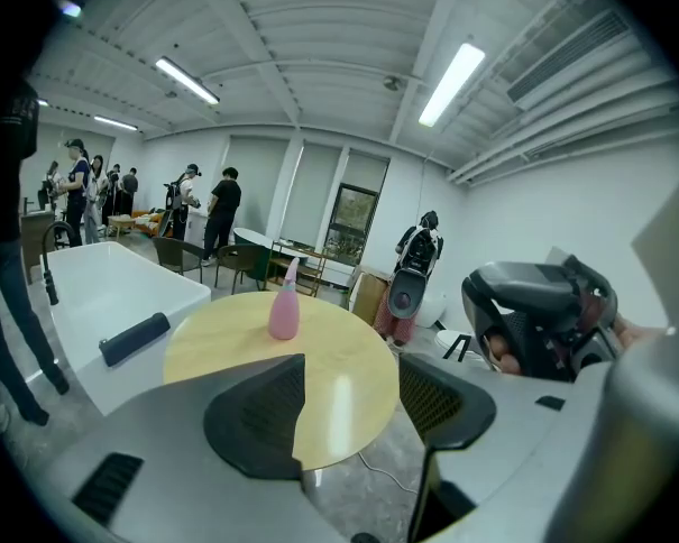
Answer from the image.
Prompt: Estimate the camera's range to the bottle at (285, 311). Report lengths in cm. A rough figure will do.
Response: 39 cm

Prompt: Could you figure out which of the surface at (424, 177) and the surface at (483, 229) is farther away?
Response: the surface at (424, 177)

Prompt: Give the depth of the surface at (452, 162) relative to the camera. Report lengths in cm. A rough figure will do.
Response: 218 cm

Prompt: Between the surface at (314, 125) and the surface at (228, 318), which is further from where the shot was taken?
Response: the surface at (314, 125)

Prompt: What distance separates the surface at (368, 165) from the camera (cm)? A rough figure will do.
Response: 271 cm

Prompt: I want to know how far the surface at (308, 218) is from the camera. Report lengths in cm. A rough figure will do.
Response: 295 cm

